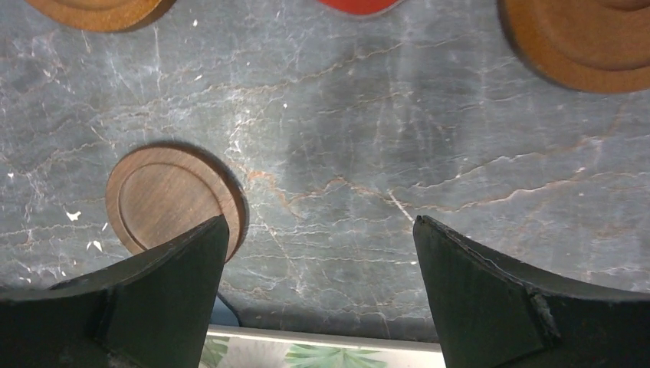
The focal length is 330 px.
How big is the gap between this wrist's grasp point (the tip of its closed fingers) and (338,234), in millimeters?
58

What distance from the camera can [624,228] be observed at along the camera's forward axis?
184mm

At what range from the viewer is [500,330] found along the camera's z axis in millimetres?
79

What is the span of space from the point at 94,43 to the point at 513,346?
0.232m

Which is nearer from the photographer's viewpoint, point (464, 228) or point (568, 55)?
point (568, 55)

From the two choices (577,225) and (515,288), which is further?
(577,225)

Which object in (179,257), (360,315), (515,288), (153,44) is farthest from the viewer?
(360,315)

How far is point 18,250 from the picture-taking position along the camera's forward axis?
23.8cm

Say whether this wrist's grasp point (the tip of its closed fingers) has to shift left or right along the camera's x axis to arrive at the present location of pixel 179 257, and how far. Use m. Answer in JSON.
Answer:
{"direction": "left", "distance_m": 0.042}

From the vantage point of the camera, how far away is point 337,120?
182mm

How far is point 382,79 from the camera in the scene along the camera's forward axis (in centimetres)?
17.2

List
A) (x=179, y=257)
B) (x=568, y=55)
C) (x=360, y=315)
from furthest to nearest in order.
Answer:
(x=360, y=315) → (x=568, y=55) → (x=179, y=257)

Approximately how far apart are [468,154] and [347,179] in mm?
68

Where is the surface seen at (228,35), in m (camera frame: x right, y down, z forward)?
(-0.050, -0.079, 0.173)

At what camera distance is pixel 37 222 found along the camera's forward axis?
0.228 metres

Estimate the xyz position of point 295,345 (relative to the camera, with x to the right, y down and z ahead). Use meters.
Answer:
(-0.020, 0.113, 0.232)

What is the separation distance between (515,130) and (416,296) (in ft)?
0.379

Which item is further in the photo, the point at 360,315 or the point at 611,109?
the point at 360,315

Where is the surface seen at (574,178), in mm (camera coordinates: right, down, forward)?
(136, -4, 178)

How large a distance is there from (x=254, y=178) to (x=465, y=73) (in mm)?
129

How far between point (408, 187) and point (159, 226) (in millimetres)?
157

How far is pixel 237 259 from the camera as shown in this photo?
21.9 centimetres

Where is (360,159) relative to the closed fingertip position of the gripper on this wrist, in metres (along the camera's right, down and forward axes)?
(0.023, -0.031, 0.038)

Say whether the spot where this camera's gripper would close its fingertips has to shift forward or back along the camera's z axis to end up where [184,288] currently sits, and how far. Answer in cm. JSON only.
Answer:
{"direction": "back", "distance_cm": 4.7}

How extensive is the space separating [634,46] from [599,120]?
0.116ft

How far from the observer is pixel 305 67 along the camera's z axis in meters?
0.175

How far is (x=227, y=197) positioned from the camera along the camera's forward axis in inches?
7.77
